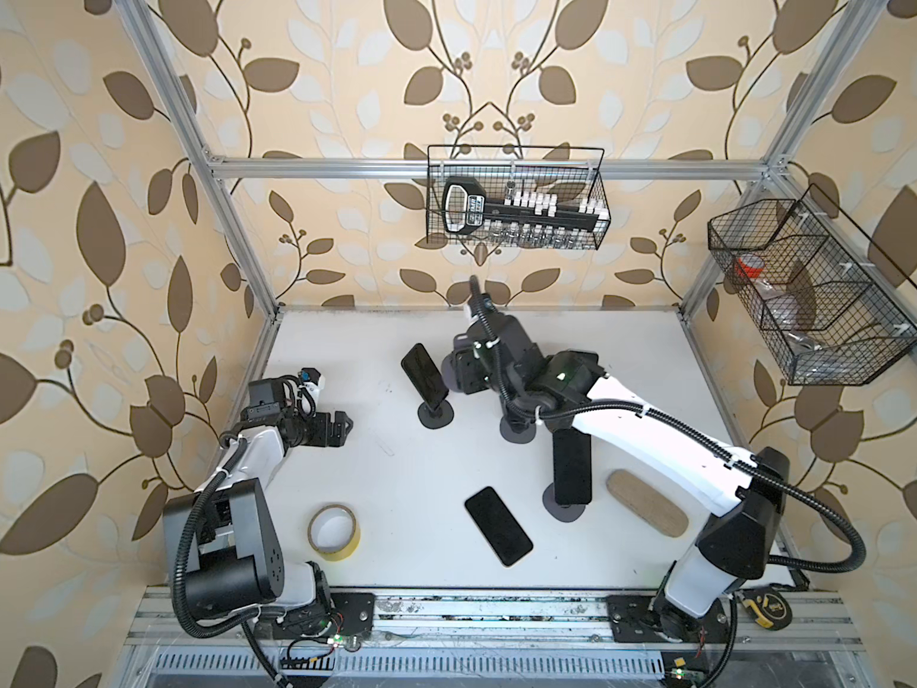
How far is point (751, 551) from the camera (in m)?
0.438
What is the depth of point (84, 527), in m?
0.650
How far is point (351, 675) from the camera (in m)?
0.706
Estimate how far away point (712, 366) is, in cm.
114.7
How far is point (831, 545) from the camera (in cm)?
79.8
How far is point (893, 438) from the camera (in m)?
0.692
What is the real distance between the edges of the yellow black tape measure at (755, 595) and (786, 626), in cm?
5.8
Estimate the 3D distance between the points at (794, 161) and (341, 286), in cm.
106.3
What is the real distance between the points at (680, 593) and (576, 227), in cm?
64.8
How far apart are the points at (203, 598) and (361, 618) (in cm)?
39.5
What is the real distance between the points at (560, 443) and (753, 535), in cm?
41.0
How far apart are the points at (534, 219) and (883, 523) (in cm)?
76.8
